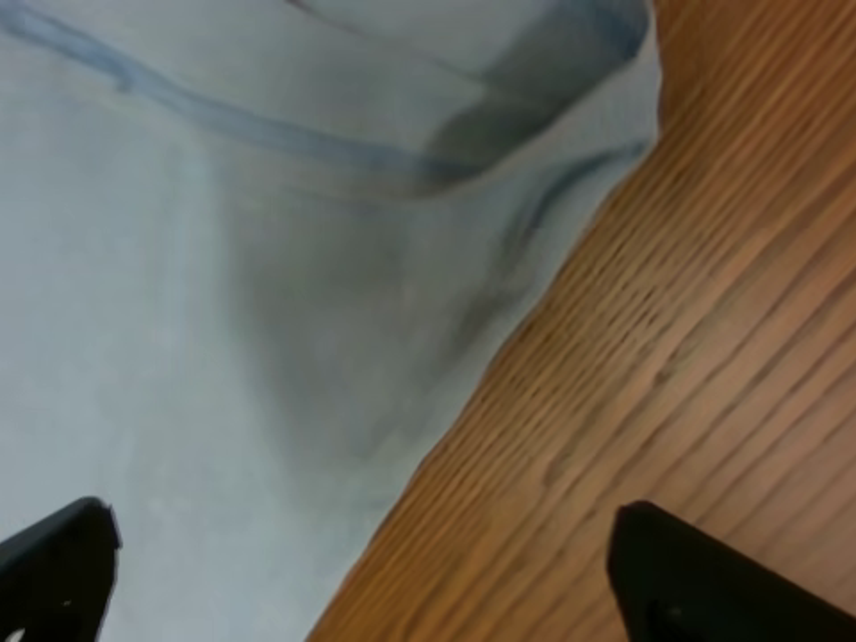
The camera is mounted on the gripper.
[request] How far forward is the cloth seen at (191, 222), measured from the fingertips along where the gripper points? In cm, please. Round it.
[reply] 9cm
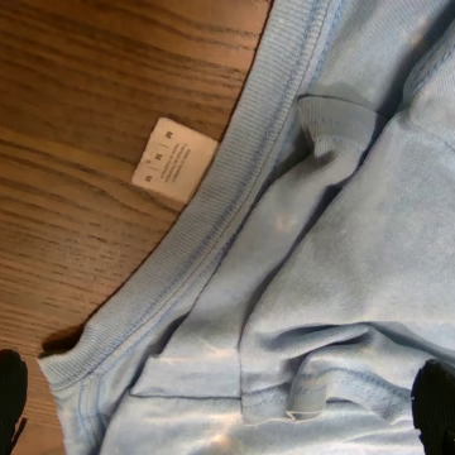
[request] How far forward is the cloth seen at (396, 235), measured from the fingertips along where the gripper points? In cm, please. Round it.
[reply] 6cm
